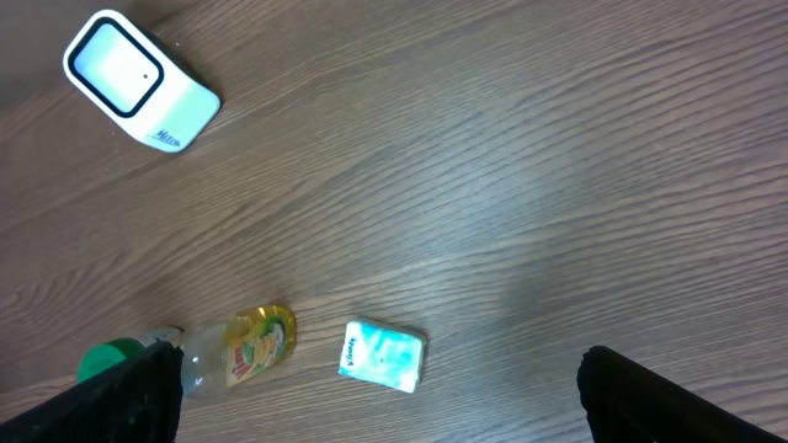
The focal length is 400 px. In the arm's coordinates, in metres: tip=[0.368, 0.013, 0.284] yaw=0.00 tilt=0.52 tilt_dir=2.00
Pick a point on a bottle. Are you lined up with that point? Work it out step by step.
Bottle: at (234, 348)
Where the gripper would land: (463, 270)
Gap right in the image ≈ -0.178 m
Gap up in the image ≈ -0.061 m
Image right, in the arm's axes = (cos(yaw), sin(yaw)) = (cos(0.00), sin(0.00)) = (1.000, 0.000)
Image up, in the arm's axes = (-sin(yaw), cos(yaw)) = (0.000, 1.000)
Move = gap right · image right + gap up · image up = -0.178 · (1.000, 0.000) + (-0.061) · (0.000, 1.000) = (-0.178, -0.061) m
New position = tip + move = (0.368, 0.013) + (-0.178, -0.061) = (0.190, -0.048) m
Distance to move = √((-0.178)² + (-0.061)²) = 0.188 m
Lined up (within 0.02 m)? 0.188 ≥ 0.02, so no
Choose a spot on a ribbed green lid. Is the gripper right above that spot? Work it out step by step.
Ribbed green lid: at (100, 352)
Where the gripper would land: (463, 270)
Gap right in the image ≈ -0.339 m
Gap up in the image ≈ -0.082 m
Image right, in the arm's axes = (cos(yaw), sin(yaw)) = (cos(0.00), sin(0.00)) = (1.000, 0.000)
Image up, in the arm's axes = (-sin(yaw), cos(yaw)) = (0.000, 1.000)
Move = gap right · image right + gap up · image up = -0.339 · (1.000, 0.000) + (-0.082) · (0.000, 1.000) = (-0.339, -0.082) m
New position = tip + move = (0.368, 0.013) + (-0.339, -0.082) = (0.029, -0.069) m
Distance to move = √((-0.339)² + (-0.082)²) = 0.349 m
Lined up (within 0.02 m)? 0.349 ≥ 0.02, so no
